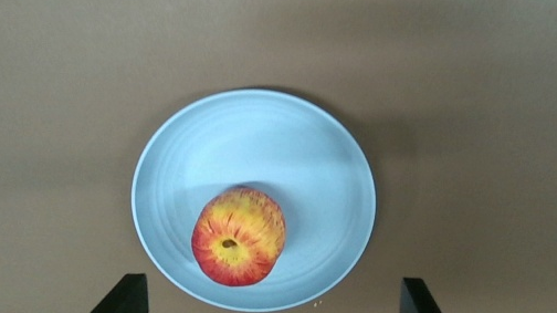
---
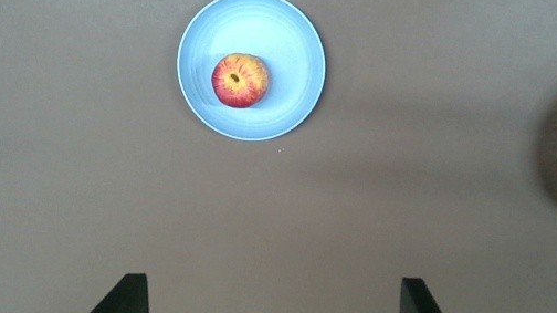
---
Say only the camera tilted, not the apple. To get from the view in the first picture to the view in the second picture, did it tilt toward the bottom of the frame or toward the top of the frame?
toward the bottom of the frame
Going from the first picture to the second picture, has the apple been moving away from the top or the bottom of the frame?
the bottom
